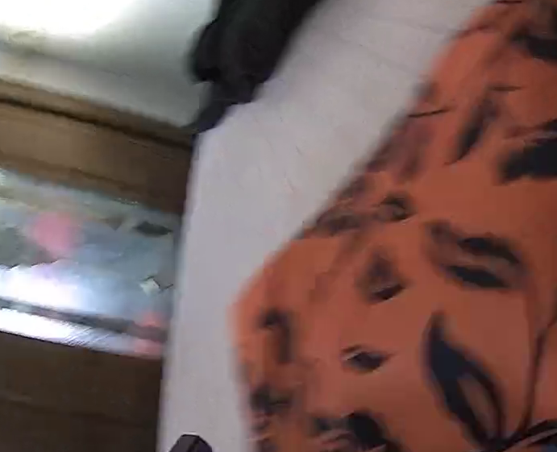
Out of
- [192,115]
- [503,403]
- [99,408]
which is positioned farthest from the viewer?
[192,115]

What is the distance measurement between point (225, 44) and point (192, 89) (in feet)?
2.220

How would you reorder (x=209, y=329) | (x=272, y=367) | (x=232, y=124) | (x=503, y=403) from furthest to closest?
(x=232, y=124) > (x=209, y=329) > (x=272, y=367) > (x=503, y=403)

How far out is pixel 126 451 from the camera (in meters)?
1.004

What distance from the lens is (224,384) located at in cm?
41.5

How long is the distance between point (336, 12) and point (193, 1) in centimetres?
61.5

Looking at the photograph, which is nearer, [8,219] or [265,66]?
[265,66]

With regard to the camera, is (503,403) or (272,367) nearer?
(503,403)

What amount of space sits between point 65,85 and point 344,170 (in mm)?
1139

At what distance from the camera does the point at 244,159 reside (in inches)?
21.51

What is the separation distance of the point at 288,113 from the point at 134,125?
0.899 m

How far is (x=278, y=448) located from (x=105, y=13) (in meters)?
1.056

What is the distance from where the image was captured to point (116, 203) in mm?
1177

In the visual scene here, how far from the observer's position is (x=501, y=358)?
4.79 inches

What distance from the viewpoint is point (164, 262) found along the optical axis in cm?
116.9

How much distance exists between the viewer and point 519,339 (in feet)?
0.387

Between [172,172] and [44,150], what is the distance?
0.347m

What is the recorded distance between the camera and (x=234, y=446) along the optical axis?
14.21 inches

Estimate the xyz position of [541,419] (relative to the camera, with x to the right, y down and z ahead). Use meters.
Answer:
(0.066, 0.048, 0.105)

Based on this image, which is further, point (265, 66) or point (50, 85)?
point (50, 85)

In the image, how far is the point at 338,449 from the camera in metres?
0.174

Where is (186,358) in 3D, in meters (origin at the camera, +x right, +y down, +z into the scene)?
(-0.110, 0.149, 0.556)

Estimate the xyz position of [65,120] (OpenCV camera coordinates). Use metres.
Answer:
(-0.560, -0.284, 1.191)
